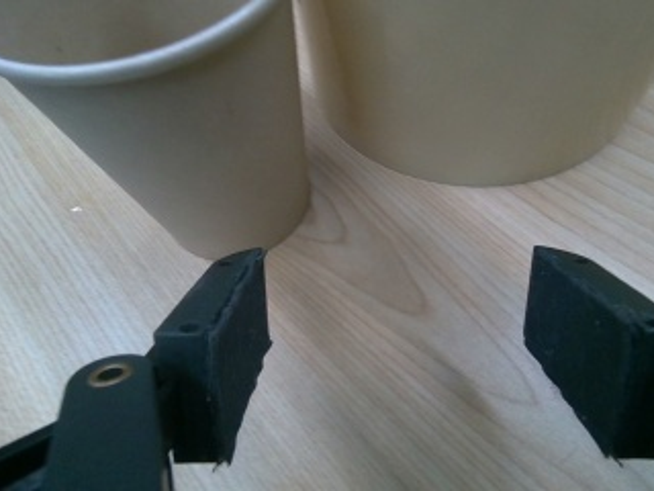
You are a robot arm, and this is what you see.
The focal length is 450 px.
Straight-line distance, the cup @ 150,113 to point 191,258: 7.4 centimetres.
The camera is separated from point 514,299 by 13.4 centimetres.
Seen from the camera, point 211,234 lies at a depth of 13.9 centimetres.
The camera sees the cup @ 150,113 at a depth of 9.0 centimetres.
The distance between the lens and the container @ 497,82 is 11.9 centimetres.
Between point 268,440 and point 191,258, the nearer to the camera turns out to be point 268,440.
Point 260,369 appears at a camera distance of 9.1 centimetres.
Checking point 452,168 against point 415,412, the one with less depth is point 415,412.
